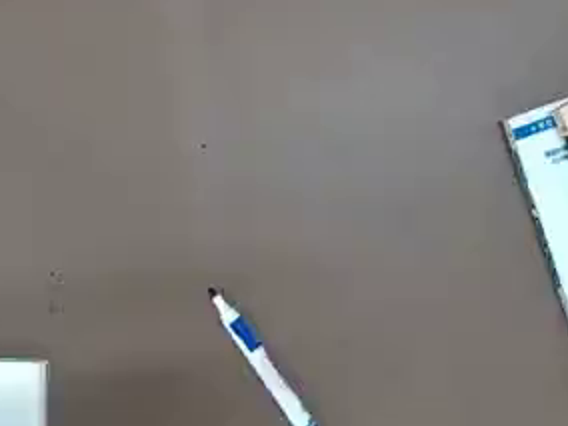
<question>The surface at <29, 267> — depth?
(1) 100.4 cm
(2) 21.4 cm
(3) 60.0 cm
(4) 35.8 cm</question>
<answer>3</answer>
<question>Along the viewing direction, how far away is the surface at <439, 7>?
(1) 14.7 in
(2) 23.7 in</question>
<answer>2</answer>
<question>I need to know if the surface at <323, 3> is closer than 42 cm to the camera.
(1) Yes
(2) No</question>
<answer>2</answer>
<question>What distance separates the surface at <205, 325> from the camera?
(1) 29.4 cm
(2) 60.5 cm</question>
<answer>2</answer>
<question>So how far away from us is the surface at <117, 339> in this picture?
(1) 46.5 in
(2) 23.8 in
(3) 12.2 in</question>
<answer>2</answer>
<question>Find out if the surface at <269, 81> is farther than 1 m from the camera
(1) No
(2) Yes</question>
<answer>1</answer>
